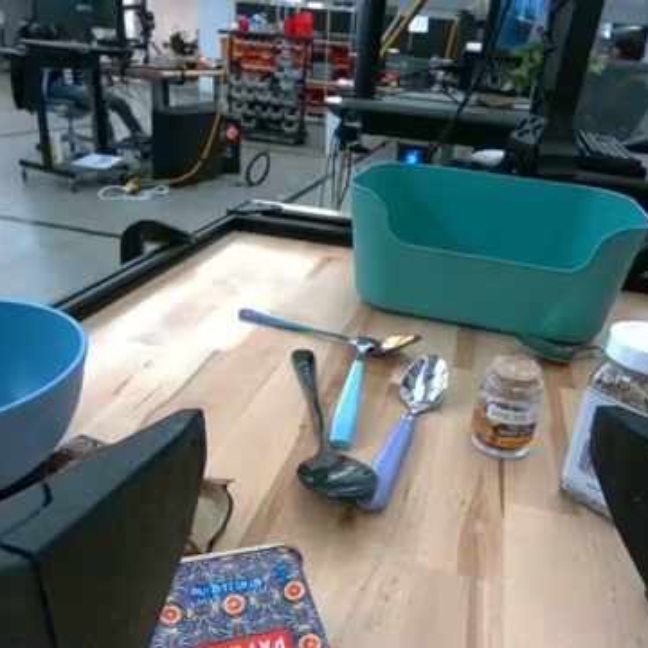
Report the distance the small spice jar near (x=508, y=404) lies ahead of the fingertips along the gripper's heading. Answer in a sentence.
Answer: Along where the gripper points, the separation between its tips and the small spice jar near (x=508, y=404) is 224 mm.
lateral delta fingertips to the small spice jar near (x=508, y=404)
Answer in a sentence.
Answer: To line the gripper up with the small spice jar near (x=508, y=404), it needs to move 88 mm right.
